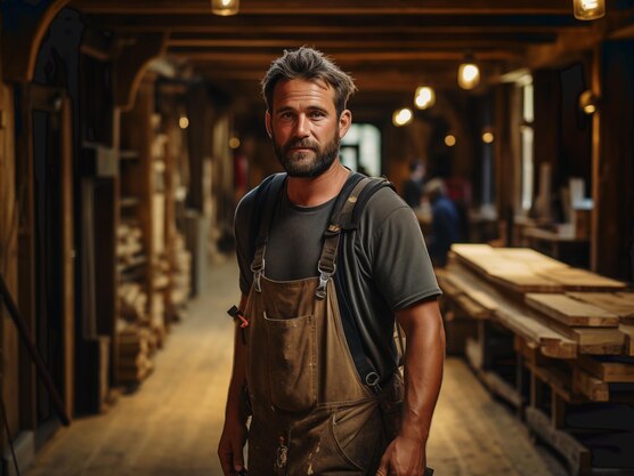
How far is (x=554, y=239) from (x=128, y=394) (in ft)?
14.3

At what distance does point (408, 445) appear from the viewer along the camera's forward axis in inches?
109

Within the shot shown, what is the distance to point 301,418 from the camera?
9.40ft

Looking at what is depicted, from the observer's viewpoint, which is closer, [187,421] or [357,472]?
[357,472]

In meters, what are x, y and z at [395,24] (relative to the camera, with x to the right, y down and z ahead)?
(0.64, -1.74, 8.18)

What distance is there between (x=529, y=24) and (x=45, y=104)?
4.02m

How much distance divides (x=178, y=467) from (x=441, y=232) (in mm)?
7005

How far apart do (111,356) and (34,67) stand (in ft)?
9.08

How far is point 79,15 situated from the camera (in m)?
7.32

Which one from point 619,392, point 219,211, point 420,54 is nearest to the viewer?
point 619,392

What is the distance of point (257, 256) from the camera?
117 inches

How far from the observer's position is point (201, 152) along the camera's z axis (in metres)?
15.1

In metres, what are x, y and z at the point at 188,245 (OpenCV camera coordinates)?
(-1.77, 0.11, 13.86)

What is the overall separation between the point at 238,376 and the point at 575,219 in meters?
7.15

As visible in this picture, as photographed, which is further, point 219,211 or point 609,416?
point 219,211

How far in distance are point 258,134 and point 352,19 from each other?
19.1m

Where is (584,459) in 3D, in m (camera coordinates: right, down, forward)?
(1.50, 1.24, 5.63)

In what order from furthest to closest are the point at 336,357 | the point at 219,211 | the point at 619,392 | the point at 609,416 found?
the point at 219,211 → the point at 609,416 → the point at 619,392 → the point at 336,357

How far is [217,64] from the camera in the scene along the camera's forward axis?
500 inches

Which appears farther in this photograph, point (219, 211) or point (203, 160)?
point (219, 211)

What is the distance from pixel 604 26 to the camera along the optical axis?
315 inches

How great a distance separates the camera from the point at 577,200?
412 inches

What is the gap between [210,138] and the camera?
1588 cm
